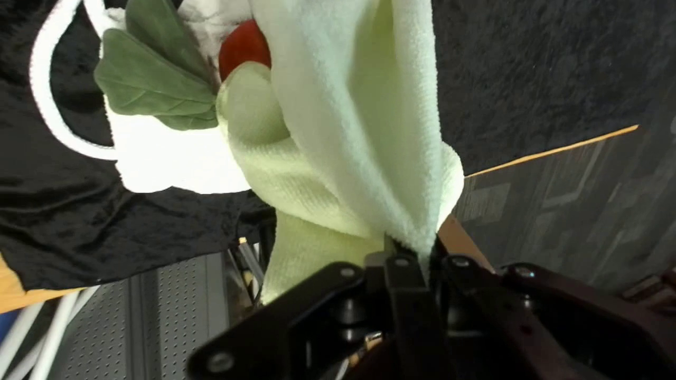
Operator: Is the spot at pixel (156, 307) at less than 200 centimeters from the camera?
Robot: Yes
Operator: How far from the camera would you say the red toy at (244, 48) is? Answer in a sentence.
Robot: Looking through the camera, the red toy at (244, 48) is about 31 centimeters away.
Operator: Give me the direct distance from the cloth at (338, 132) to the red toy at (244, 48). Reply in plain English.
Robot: Straight-line distance, the cloth at (338, 132) to the red toy at (244, 48): 19 centimeters.
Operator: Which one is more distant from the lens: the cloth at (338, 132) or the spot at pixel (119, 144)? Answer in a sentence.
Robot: Seen from the camera, of the cloth at (338, 132) and the spot at pixel (119, 144) the further one is the spot at pixel (119, 144).
